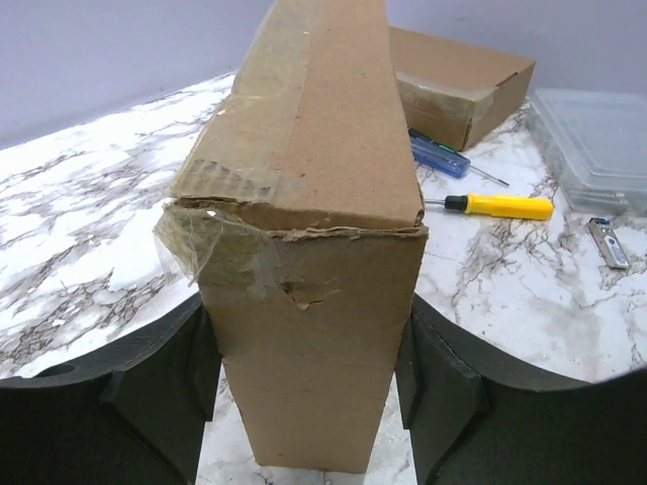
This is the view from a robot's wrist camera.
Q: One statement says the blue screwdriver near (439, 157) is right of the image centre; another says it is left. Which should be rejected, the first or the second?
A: the second
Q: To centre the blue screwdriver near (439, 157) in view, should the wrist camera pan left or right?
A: right
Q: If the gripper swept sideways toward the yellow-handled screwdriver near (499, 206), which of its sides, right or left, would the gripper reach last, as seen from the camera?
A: right
